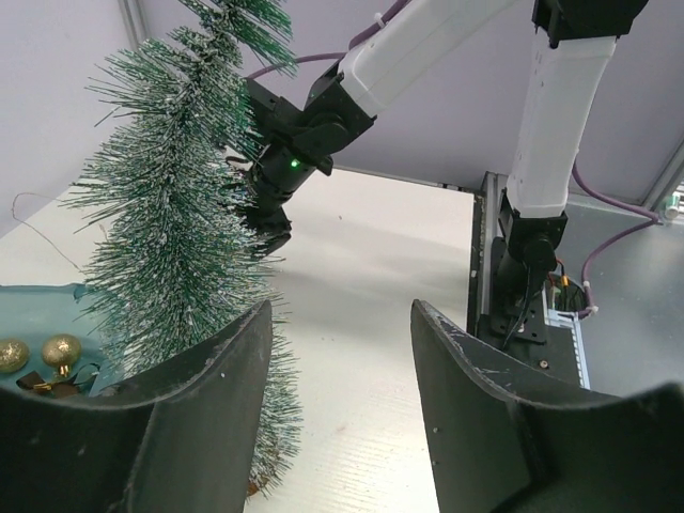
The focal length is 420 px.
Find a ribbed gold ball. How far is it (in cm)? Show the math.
Location: (15, 353)
Opposite edges: (14, 339), (14, 371)
Span in the image = 371 − 339 = 32 px
Physical span ≈ 3.5 cm
Distance from the camera = focal length × physical span ÷ span in the image = 420 × 3.5 ÷ 32 = 45.9 cm
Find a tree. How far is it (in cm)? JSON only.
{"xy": [179, 267], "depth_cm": 24.5}
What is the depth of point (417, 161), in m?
0.853
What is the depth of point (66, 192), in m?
0.742
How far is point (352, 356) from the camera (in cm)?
50.9
